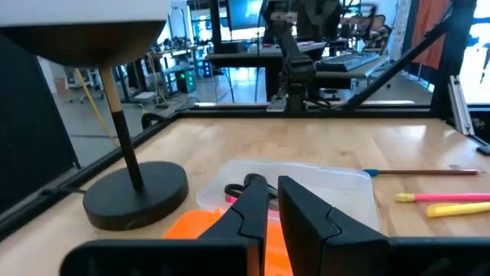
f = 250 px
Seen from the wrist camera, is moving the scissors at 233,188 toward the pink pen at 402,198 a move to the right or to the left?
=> Right.
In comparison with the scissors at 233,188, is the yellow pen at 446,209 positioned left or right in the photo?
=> Right.
